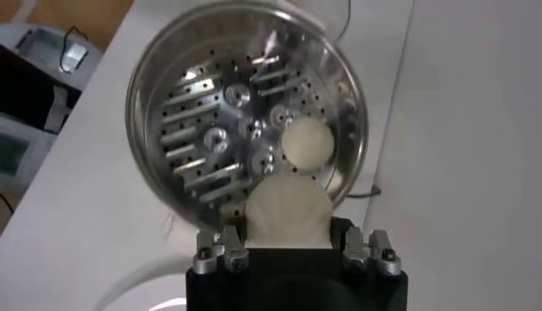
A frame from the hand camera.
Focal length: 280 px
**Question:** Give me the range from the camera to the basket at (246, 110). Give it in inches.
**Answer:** 16.0 inches

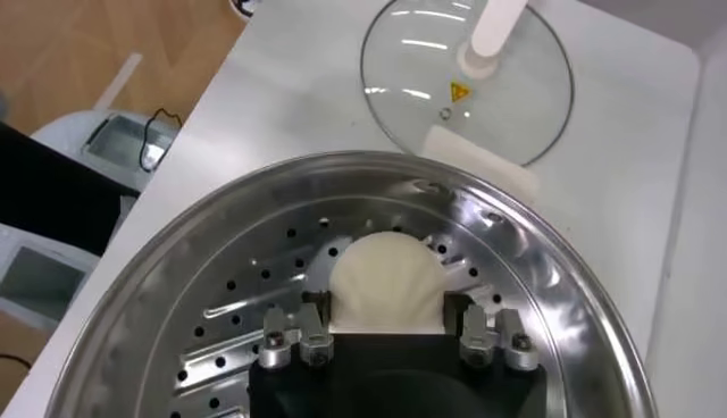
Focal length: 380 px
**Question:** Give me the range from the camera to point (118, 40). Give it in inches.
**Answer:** 50.3 inches

